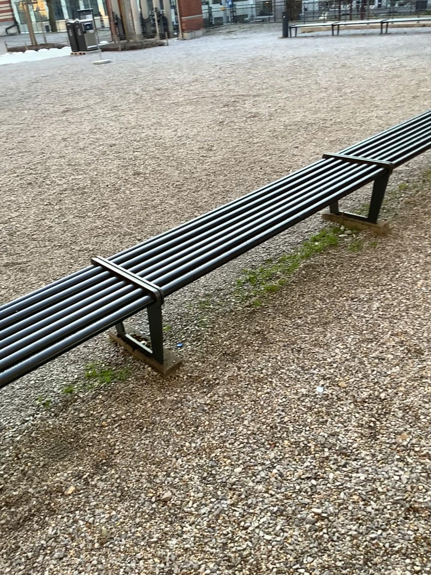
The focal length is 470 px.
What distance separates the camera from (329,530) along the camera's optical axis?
1.57 metres

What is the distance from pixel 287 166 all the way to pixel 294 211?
7.56 ft

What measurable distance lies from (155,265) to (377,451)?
1.26 metres

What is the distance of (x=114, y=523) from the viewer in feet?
5.43

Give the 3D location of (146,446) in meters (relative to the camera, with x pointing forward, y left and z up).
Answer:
(1.95, 0.28, -0.68)

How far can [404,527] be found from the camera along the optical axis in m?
1.56

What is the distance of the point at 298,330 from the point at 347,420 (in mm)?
661

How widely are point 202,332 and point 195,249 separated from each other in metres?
0.48

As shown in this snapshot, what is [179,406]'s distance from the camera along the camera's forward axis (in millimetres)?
2137

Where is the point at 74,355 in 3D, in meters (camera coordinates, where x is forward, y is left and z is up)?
(2.52, 0.75, -0.39)

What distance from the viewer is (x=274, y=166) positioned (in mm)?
4902

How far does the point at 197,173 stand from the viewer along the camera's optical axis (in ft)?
16.0

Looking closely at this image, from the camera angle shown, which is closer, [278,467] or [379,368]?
[278,467]

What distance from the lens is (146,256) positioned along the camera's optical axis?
94.3 inches

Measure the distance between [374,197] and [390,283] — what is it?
0.81m

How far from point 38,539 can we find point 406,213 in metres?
3.27

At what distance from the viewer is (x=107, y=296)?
2.11 metres

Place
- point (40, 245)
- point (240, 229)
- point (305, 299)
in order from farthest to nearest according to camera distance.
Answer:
point (40, 245), point (305, 299), point (240, 229)

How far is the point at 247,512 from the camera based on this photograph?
5.40 feet

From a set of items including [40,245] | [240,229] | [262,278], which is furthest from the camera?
[40,245]

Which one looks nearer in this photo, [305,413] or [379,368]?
[305,413]

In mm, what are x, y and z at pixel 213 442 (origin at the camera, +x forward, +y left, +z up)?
(1929, 5, -656)

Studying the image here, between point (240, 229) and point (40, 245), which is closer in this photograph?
point (240, 229)
